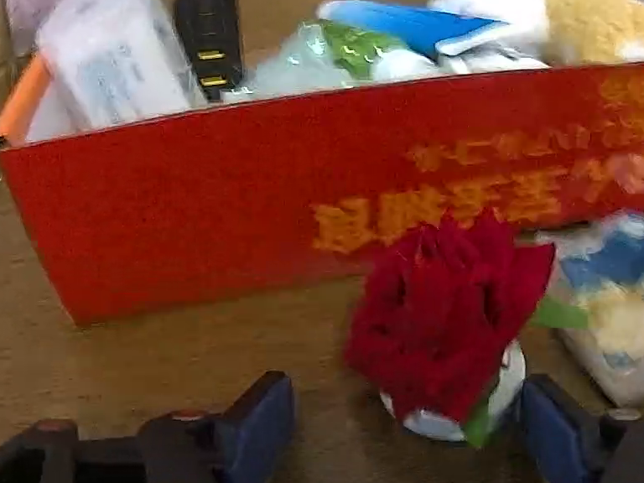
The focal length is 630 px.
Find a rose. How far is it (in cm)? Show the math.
Location: (448, 297)
Edge pixels: (372, 271), (504, 350)
Size in the image = sqrt((504 - 372)^2 + (350 - 271)^2) = 154 px
Actual size: about 3.8 cm
Distance = focal length * actual size / size in the image = 630 * 3.8 / 154 = 15.5 cm
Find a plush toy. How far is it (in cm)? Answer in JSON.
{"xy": [597, 17], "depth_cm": 28.1}
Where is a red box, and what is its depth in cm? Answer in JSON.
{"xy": [215, 202], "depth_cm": 17.1}
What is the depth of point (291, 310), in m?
0.195
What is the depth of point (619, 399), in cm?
16.4
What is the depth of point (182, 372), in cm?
17.4
